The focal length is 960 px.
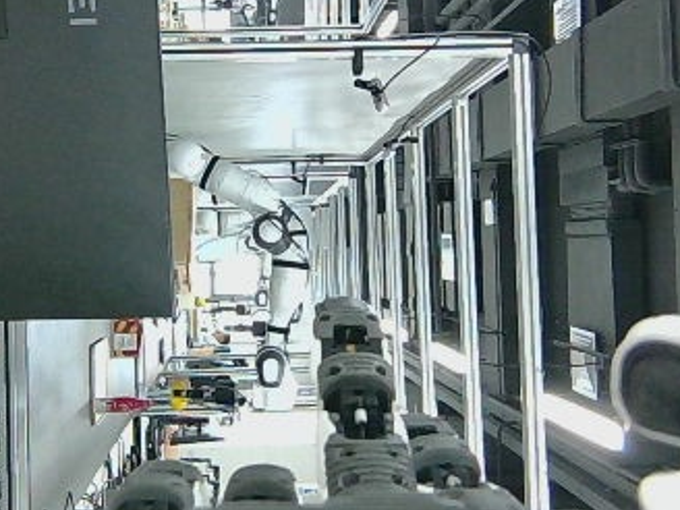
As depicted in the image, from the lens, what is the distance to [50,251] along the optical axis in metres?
0.675

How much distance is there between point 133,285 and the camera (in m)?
0.689

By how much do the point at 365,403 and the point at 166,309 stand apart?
50.1 cm

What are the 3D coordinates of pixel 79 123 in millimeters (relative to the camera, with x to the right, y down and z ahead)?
(-179, -91, 649)

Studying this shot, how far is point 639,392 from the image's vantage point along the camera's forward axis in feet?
0.547

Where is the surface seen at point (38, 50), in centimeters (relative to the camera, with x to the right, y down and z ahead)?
(-20.3, -13.8, 63.1)

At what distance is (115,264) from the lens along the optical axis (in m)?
0.682

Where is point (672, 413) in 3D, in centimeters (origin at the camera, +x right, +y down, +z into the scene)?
(5.3, 2.5, 15.8)

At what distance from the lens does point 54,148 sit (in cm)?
65.3

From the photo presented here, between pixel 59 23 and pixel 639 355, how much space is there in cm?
54.6

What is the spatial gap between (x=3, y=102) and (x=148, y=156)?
10.5 centimetres

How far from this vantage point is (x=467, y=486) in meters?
0.180

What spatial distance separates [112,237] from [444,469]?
52.3 centimetres

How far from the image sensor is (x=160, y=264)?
68.5 cm

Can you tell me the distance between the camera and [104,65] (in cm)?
63.8

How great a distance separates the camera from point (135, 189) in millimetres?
666
